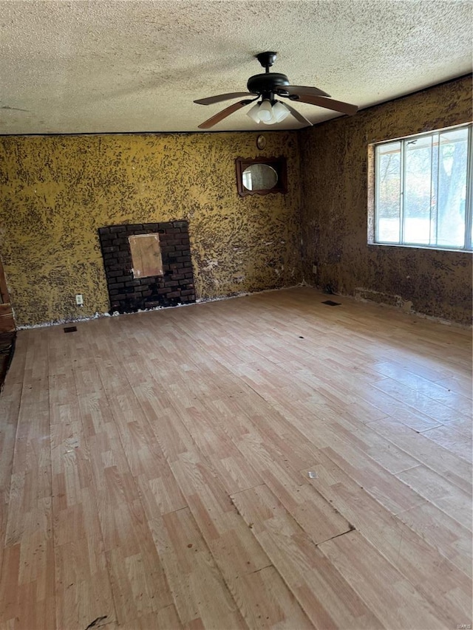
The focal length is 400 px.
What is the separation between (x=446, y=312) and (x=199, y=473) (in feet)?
10.4

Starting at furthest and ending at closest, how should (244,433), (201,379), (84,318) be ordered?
(84,318) > (201,379) > (244,433)

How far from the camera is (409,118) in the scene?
13.5 ft

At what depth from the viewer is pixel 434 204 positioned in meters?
4.02

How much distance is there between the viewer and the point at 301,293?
593 centimetres

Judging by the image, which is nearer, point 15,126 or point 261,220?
point 15,126

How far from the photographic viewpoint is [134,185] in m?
5.23

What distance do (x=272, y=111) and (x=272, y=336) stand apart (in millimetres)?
2144

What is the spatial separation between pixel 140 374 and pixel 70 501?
1529 millimetres

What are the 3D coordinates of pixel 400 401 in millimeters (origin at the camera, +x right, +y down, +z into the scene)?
(1090, 576, 2631)

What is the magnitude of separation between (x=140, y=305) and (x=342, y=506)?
4.31m

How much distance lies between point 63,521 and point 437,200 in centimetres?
413

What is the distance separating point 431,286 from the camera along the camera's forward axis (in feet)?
13.6

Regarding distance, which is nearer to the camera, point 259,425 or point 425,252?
point 259,425

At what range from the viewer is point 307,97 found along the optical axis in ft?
8.93

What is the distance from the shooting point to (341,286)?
5.57 m

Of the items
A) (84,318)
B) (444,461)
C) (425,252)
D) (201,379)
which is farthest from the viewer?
(84,318)

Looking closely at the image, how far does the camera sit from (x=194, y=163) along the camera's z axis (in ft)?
17.9

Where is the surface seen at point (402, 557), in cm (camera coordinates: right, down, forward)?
(62, 92, 149)

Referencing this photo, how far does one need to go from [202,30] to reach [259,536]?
2.58 m

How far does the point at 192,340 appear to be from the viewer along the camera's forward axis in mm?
4191

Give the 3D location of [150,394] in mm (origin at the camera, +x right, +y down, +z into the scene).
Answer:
(-651, 603, 2988)

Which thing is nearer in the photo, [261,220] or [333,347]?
[333,347]
